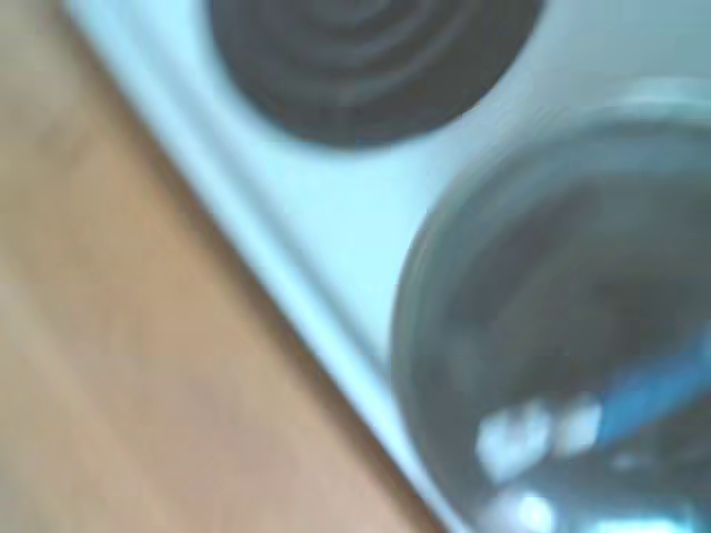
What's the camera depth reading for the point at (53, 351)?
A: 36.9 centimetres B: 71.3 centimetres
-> A
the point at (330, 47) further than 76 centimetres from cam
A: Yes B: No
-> B
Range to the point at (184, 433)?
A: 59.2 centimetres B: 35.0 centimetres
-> B
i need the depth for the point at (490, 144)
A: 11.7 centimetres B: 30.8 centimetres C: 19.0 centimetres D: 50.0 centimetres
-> B
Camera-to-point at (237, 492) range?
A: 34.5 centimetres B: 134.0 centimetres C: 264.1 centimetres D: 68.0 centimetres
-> A
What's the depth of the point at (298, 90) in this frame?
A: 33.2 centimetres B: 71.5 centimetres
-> A
